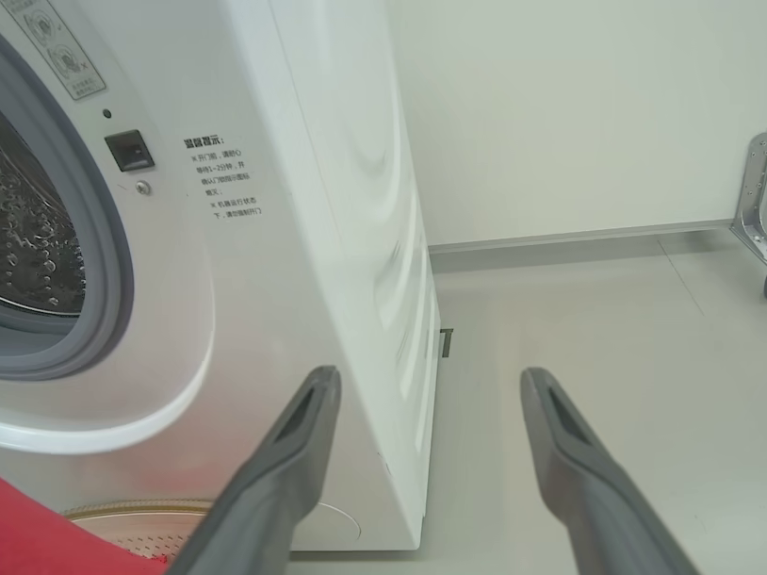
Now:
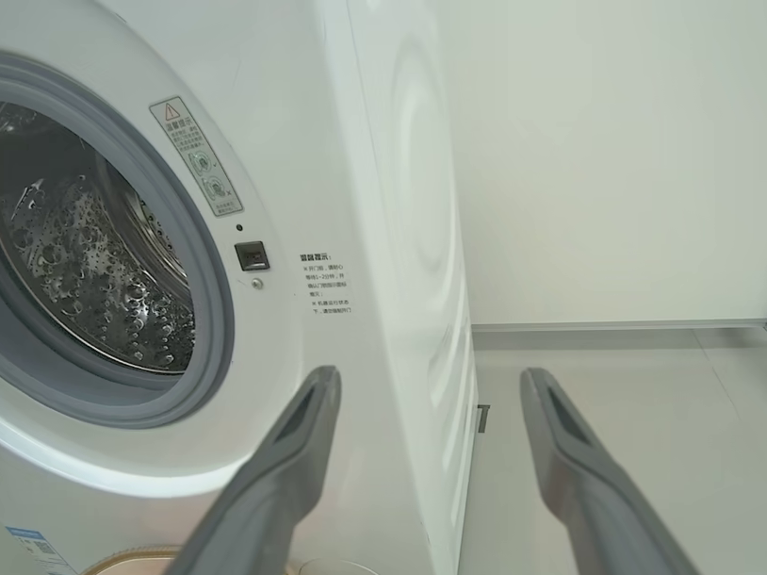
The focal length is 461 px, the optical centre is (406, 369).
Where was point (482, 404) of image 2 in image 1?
[445, 328]
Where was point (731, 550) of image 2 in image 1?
[697, 456]
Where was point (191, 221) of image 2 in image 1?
[46, 111]
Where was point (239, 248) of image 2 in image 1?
[112, 141]
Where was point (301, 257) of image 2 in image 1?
[187, 143]
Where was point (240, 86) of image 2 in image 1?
out of view
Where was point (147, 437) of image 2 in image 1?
[58, 389]
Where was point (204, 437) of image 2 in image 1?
[123, 383]
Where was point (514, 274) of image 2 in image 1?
[470, 184]
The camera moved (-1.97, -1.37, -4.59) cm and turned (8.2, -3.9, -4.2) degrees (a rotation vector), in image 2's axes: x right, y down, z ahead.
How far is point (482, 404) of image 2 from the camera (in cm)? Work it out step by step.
Same point in image 1: (445, 328)
Lens distortion: small
Without the rotation = (445, 328) rotated by (-8.2, 3.9, 4.2) degrees = (477, 398)
Shift in y = 398 - 404 = -6 px, too small to triangulate
Depth ≈ 88.8 cm
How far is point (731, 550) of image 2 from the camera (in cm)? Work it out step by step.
Same point in image 1: (697, 456)
Lens distortion: too large to triangulate
Depth ≈ 56.3 cm
